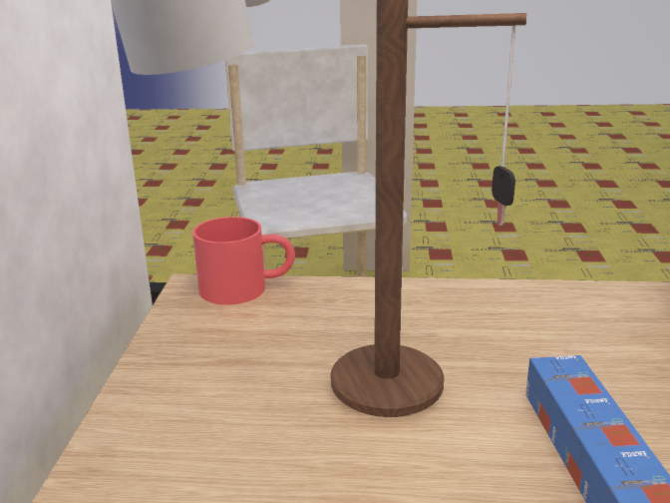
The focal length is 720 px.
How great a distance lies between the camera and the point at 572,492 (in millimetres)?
541

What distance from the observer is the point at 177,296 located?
0.833 metres

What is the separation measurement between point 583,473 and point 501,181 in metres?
0.223

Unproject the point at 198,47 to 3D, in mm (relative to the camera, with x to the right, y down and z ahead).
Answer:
(-74, -111, 389)

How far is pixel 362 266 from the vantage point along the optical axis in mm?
2406

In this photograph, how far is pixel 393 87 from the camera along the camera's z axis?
21.47 inches

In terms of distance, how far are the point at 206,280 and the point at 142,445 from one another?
252 mm

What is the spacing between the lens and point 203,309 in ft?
2.637

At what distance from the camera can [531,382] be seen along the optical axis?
0.632 meters

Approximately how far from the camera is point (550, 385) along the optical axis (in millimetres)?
596

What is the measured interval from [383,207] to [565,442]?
230mm

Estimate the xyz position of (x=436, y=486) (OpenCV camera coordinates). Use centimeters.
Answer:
(7.6, 17.7, 54.7)

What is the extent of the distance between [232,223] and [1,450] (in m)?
0.380

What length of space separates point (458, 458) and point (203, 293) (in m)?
0.367

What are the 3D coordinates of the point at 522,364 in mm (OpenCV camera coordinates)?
(179, 108, 696)

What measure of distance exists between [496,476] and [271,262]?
2.246 m

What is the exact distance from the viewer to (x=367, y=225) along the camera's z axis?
1916 millimetres

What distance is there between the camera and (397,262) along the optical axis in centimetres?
60.8
